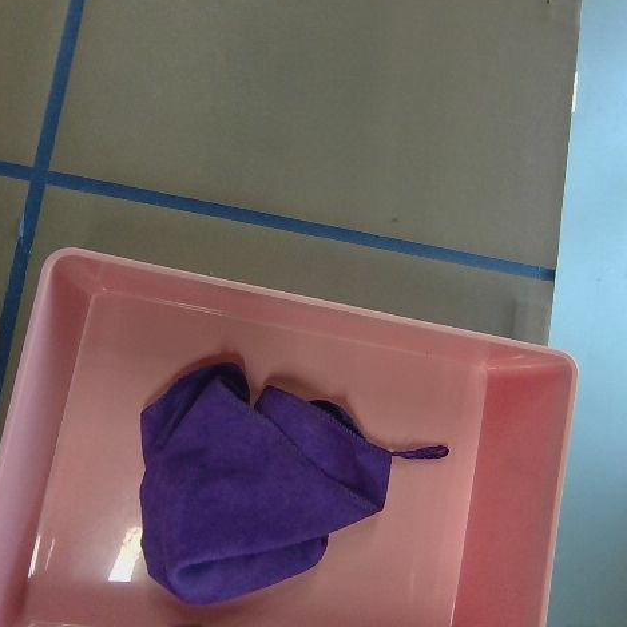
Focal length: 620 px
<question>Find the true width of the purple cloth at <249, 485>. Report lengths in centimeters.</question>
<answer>About 15.8 cm across.</answer>
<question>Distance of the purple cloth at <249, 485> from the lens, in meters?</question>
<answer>The purple cloth at <249, 485> sits about 0.404 m away.</answer>
